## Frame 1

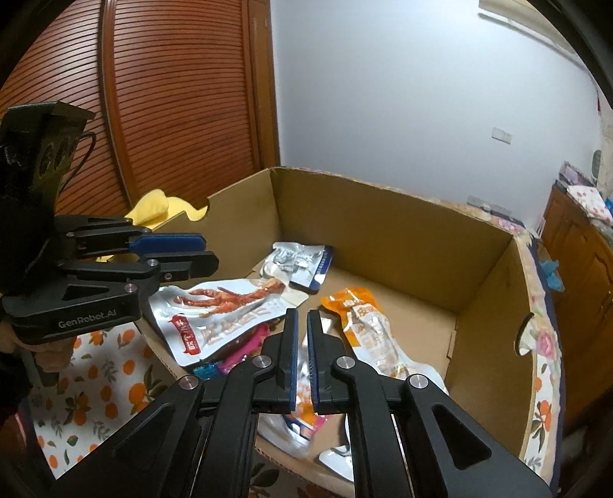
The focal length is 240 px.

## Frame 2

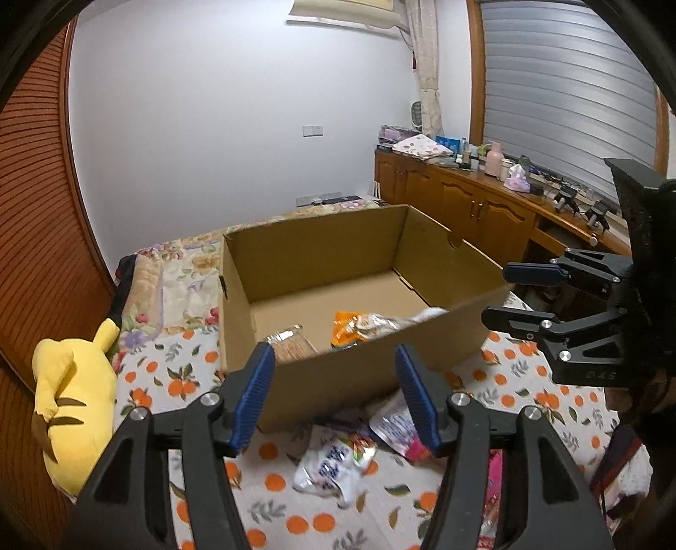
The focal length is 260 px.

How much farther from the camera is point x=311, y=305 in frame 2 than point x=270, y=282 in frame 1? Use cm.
13.3 cm

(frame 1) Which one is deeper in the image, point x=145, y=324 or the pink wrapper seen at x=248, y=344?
the pink wrapper seen at x=248, y=344

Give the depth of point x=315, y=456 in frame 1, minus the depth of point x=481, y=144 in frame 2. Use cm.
-141.7 cm

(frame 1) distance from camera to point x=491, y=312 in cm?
roughly 14.9 cm

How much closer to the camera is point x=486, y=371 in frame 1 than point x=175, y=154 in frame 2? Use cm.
132.4 cm

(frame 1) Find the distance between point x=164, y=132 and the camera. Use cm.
roughly 67.5 cm

